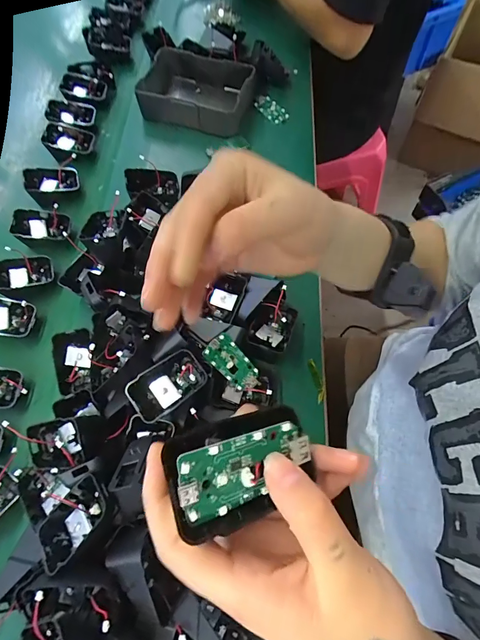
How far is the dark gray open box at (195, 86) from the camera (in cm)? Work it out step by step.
Edges: (139, 80), (251, 104)
Actual size ≈ 17.9 cm
Size in the image = √((251 - 139)² + (104 - 80)²) = 115 px
Focal length ≈ 360 px
Depth = focal length × actual size / size in the image = 360 × 17.9 / 115 = 56.0 cm
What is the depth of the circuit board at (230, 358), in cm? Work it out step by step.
Edges: (211, 340), (253, 388)
Actual size ≈ 6.6 cm
Size in the image = √((253 - 211)² + (388 - 340)²) = 64 px
Depth = focal length × actual size / size in the image = 360 × 6.6 / 64 = 37.1 cm
